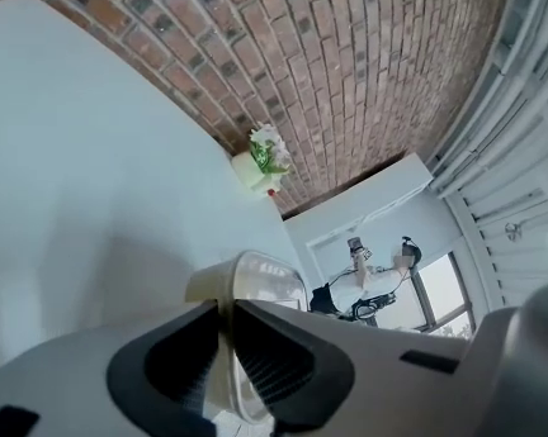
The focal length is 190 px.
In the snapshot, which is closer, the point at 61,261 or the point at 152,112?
the point at 61,261

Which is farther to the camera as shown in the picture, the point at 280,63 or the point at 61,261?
the point at 280,63

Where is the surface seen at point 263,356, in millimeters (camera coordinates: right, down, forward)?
(-2, 69, 85)

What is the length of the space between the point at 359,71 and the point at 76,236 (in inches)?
32.36

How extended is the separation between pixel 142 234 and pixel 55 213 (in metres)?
0.090

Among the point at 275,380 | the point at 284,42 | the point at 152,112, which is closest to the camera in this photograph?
the point at 275,380

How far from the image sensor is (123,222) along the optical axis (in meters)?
0.150

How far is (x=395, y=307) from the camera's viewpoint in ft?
7.863

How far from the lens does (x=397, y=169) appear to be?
1.342 meters

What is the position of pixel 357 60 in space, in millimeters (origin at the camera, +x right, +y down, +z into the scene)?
(293, -494, 500)

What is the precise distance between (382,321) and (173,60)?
3.241 metres

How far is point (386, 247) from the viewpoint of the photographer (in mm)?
2177

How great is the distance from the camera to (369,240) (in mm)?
2239

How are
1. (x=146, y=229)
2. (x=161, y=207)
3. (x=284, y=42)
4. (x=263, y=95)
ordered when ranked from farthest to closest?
(x=263, y=95)
(x=284, y=42)
(x=161, y=207)
(x=146, y=229)

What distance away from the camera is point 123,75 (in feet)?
0.717

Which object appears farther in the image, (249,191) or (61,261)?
(249,191)

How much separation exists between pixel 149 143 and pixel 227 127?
0.367 m

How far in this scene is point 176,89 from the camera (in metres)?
0.364

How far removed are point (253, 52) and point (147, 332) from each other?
1.784ft

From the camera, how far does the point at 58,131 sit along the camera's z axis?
0.097 m

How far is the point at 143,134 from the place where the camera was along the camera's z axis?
0.752ft

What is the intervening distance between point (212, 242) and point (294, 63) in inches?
20.25

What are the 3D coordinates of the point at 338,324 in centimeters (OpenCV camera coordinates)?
(3.0, 4.7, 8.0)
